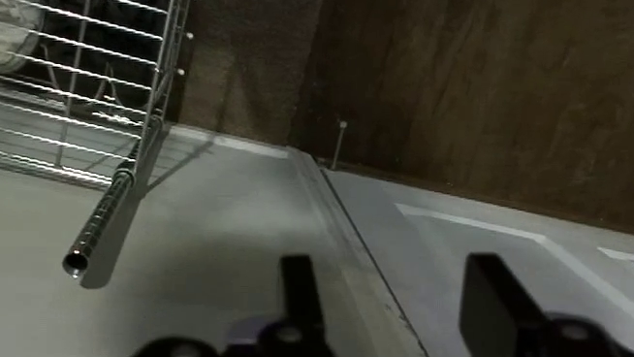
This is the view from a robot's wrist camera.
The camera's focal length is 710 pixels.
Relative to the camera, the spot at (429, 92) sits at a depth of 1.58 m.
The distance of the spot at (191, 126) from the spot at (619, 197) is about 1.01 m.
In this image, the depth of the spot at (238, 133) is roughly 1.55 m.
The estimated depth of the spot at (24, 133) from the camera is 1.13 m.
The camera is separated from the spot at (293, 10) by 1.50 m.
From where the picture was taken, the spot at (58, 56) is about 1.26 m away.
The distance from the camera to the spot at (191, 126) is 1.53 m.
